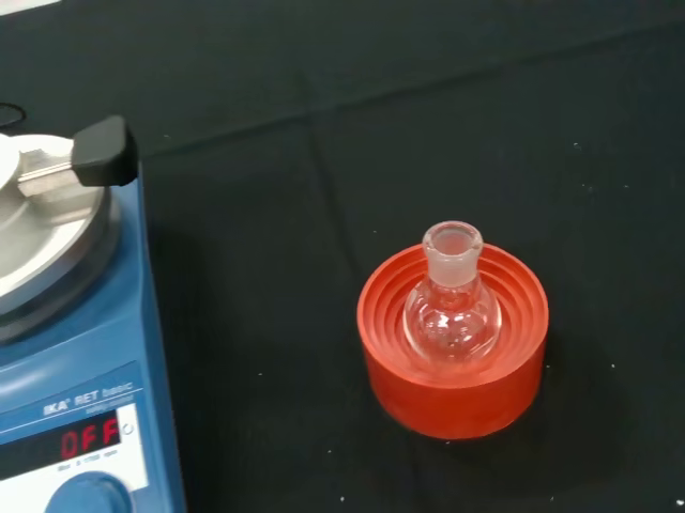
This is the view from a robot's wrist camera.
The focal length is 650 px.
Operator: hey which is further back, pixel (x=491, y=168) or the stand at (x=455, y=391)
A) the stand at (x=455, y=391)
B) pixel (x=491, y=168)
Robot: B) pixel (x=491, y=168)
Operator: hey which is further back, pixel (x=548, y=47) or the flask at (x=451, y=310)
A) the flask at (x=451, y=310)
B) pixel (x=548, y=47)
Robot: B) pixel (x=548, y=47)
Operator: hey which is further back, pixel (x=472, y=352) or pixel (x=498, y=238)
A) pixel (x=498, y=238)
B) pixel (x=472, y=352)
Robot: A) pixel (x=498, y=238)
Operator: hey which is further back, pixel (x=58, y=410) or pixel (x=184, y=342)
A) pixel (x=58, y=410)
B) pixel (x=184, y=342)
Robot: B) pixel (x=184, y=342)
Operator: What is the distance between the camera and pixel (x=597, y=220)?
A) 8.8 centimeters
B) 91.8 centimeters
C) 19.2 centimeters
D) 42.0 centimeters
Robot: D) 42.0 centimeters
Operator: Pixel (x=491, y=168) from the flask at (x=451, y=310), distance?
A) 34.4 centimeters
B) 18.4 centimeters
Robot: B) 18.4 centimeters
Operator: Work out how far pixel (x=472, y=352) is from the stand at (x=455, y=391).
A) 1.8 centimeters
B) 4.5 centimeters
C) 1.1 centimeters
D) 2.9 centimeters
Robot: D) 2.9 centimeters
